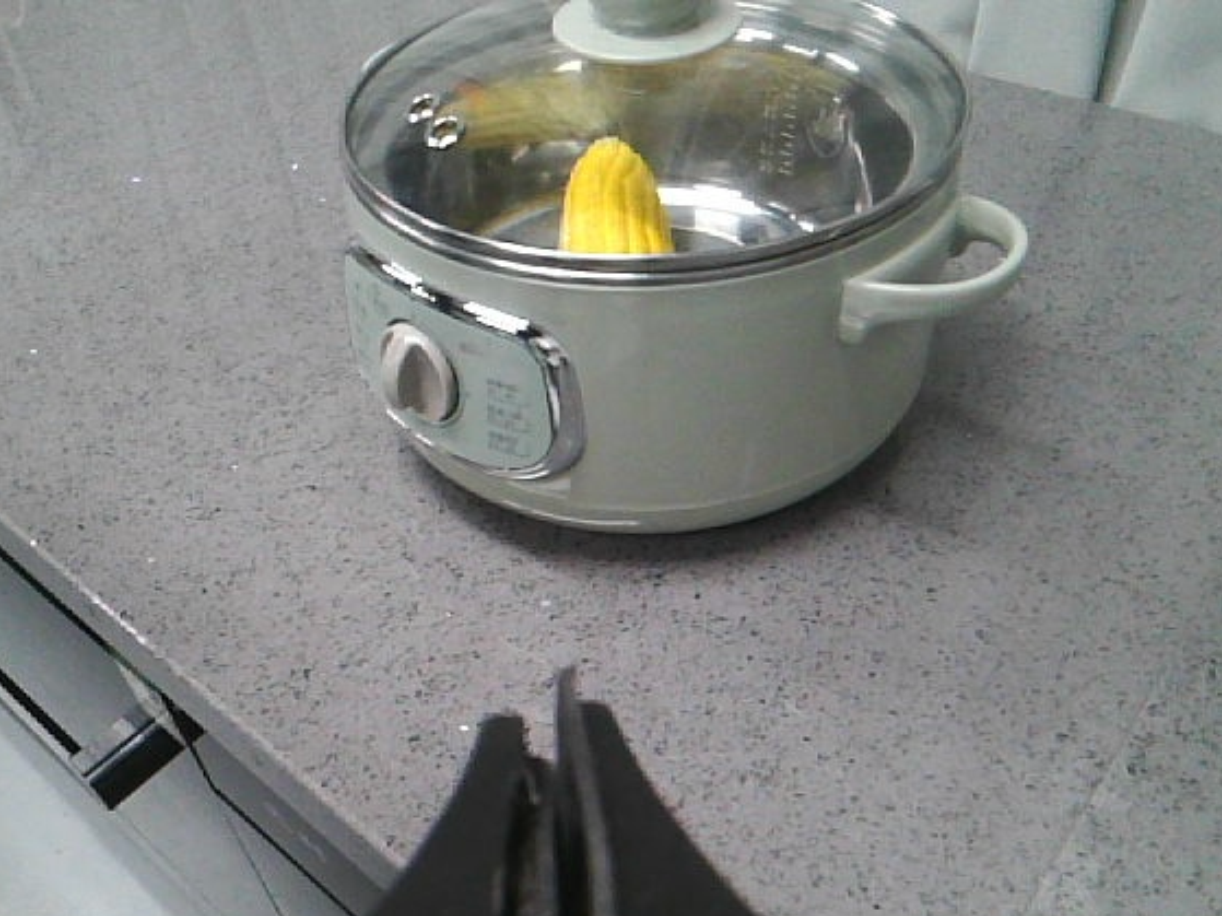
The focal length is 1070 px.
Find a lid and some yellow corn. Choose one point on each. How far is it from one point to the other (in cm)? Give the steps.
Lid: pixel (790, 121), depth ~ 47.9 cm
Yellow corn: pixel (615, 217), depth ~ 45.0 cm
Offset in the image plane ~ 9.4 cm
Depth offset = 47.9 - 45.0 = 2.9 cm
Straight-line distance = sqrt(offset in the image plane**2 + depth offset**2) = sqrt(9.4**2 + 2.9**2) = 9.8 cm
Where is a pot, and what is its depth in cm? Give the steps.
Location: (698, 381)
Edge pixels: (346, 265), (1019, 265)
Size in pixels = 1019 - 346 = 673 px
True size ~ 23.4 cm
Distance = focal length * true size / size in pixels = 1070 * 23.4 / 673 = 37.2 cm
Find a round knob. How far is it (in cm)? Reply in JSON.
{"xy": [416, 372], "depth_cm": 39.4}
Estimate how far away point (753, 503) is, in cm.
40.8
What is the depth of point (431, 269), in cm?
37.1
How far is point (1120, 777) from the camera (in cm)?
35.3
